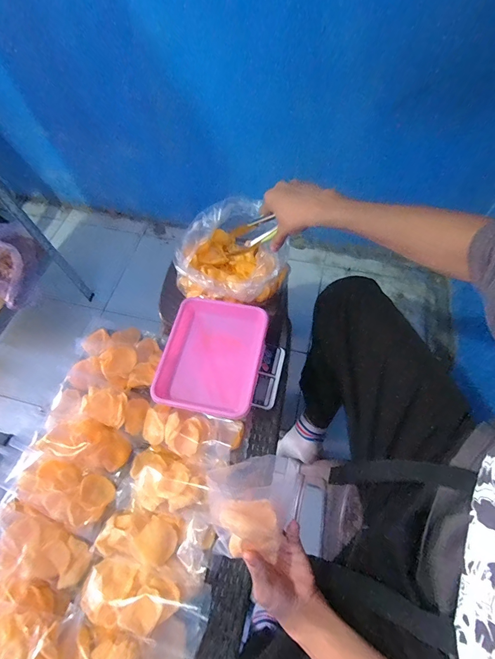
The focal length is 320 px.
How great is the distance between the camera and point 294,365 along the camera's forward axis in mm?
1143

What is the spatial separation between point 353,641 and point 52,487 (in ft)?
1.545

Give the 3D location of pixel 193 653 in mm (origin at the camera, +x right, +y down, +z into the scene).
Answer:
(-72, 434, 434)

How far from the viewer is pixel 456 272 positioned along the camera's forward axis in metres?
0.404

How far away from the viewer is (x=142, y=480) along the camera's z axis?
527mm

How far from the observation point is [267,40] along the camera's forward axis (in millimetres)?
649

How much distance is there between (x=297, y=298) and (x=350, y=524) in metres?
0.792

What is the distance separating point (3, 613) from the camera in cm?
44.1

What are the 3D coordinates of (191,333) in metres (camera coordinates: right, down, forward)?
(-0.112, 0.009, 0.651)

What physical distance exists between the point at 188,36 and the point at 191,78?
0.104m

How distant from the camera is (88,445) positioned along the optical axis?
1.768ft

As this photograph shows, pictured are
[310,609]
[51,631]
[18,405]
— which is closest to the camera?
[310,609]

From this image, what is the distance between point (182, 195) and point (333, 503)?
47.31 inches

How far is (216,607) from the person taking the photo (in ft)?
1.628

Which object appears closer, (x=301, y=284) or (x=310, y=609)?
(x=310, y=609)

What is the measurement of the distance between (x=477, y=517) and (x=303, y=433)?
0.558 metres

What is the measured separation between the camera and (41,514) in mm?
518

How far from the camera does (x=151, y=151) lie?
1.162m

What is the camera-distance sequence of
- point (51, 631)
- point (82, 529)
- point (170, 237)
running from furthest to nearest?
point (170, 237) > point (82, 529) > point (51, 631)

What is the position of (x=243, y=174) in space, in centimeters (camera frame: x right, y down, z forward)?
(-1.3, -50.4, 105.7)

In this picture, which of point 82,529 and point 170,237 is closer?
point 82,529

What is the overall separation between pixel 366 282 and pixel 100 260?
121.0cm

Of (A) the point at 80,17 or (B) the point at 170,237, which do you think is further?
(B) the point at 170,237
